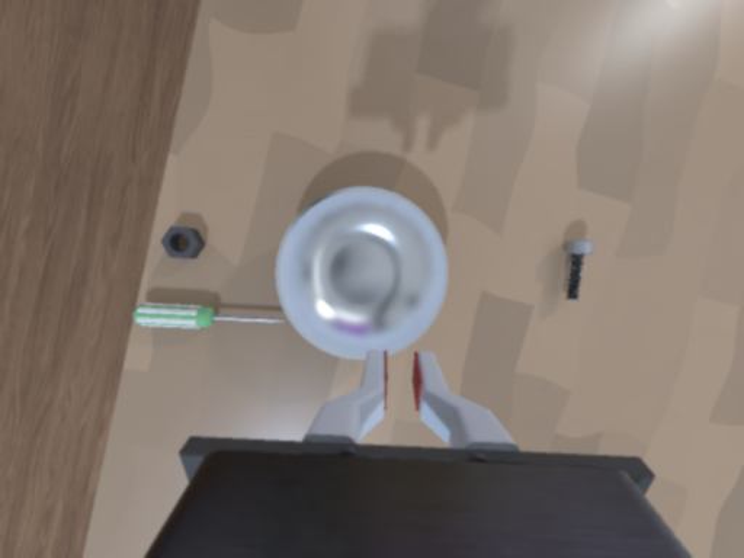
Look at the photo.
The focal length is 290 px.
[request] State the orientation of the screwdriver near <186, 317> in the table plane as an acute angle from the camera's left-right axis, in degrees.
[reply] about 4 deg
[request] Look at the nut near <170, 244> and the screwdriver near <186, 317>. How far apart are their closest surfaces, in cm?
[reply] about 4.0 cm
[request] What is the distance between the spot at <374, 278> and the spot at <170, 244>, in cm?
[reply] about 17.4 cm
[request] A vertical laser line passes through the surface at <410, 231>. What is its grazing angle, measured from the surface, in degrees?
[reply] about 40 deg
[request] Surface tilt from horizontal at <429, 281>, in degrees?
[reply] about 55 deg
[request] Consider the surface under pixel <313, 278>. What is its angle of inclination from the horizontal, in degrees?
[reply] about 35 deg
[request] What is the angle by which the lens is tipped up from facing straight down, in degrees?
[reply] about 7 deg
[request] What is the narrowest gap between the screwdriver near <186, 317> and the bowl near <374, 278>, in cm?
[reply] about 2.3 cm
